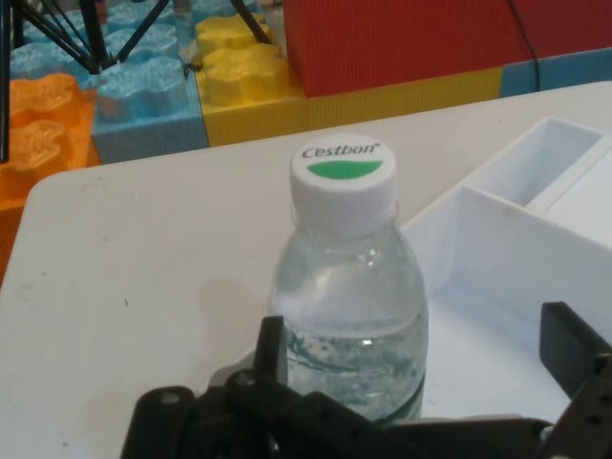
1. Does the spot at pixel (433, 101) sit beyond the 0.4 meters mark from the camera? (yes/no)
Yes
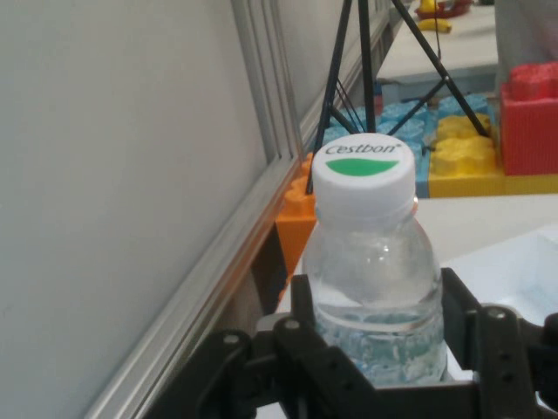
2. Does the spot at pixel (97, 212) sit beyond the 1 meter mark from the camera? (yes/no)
No
